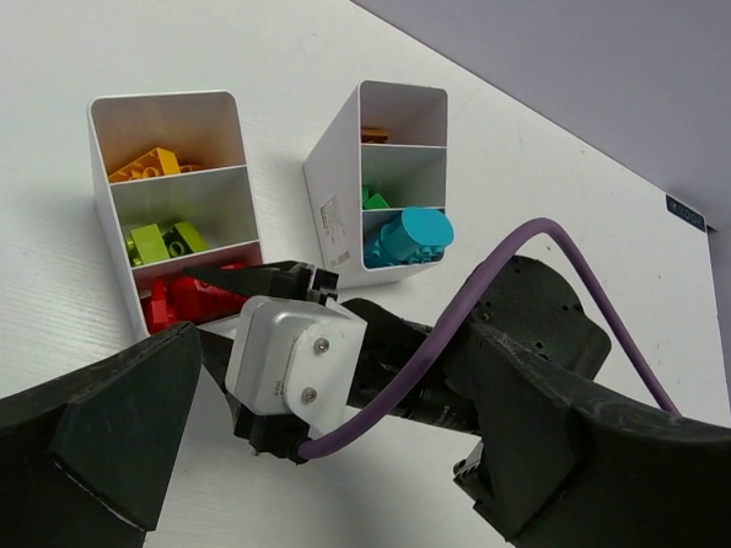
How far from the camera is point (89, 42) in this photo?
0.431 meters

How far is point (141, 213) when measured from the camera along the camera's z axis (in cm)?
35.5

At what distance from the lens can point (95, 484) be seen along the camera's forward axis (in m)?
0.087

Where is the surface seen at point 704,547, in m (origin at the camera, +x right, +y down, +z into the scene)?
(0.038, 0.031, 0.055)

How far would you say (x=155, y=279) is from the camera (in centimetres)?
33.9

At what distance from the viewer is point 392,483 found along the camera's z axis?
451 mm

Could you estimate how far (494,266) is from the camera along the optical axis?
208 millimetres

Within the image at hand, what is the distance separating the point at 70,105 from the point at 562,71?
23.22 inches

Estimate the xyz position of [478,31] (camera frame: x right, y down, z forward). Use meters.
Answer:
(0.144, -0.310, 0.620)

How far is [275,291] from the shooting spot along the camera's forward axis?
235 millimetres

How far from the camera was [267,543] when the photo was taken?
384 mm

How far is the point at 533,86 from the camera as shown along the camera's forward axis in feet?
2.244

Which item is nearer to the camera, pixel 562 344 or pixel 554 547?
pixel 554 547

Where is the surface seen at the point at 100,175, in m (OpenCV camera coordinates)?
(-0.176, -0.066, 0.313)

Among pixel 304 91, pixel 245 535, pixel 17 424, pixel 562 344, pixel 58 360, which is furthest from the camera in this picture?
pixel 304 91

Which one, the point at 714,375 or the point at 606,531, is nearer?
the point at 606,531

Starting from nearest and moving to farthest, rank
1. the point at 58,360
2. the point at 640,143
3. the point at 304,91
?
the point at 58,360, the point at 304,91, the point at 640,143

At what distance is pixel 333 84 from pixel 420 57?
15.3 cm

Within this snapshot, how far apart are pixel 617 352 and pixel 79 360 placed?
636mm

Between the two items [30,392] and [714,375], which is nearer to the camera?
[30,392]

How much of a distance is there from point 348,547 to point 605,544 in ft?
1.311

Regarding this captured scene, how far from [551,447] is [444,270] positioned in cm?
47.2

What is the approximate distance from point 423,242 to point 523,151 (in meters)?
0.348
